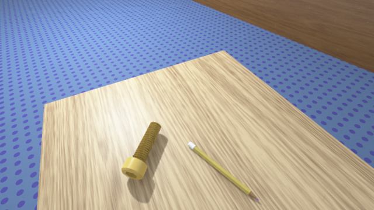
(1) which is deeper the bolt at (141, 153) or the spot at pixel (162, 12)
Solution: spot at pixel (162, 12)
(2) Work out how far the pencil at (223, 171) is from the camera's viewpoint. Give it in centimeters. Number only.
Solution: 26
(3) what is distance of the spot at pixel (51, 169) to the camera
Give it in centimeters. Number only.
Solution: 28
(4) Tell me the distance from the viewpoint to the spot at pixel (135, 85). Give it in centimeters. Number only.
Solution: 41
